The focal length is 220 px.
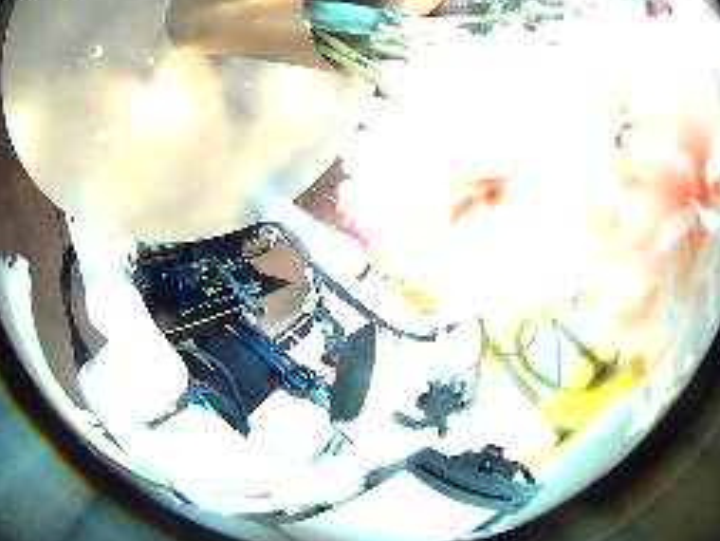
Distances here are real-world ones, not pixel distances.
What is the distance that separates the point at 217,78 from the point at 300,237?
13.07 inches

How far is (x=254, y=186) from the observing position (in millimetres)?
409

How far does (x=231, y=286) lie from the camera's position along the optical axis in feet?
1.394

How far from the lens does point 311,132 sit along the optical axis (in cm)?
43.1

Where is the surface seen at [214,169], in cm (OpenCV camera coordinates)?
(-25.9, -14.9, 30.6)

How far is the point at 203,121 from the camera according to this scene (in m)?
0.226

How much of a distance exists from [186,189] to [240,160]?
115mm

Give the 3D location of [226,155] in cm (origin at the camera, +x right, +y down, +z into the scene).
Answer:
(-24.1, -17.6, 30.3)

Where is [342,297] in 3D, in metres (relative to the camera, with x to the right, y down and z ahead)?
(-0.032, 0.053, 0.441)

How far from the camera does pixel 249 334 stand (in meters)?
0.815

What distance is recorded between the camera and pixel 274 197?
0.485 m

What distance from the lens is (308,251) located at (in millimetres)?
436

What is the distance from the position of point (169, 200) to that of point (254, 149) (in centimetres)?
18.6

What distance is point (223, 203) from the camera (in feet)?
1.222

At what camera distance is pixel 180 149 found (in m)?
0.231

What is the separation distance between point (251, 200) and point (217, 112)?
8.46 inches
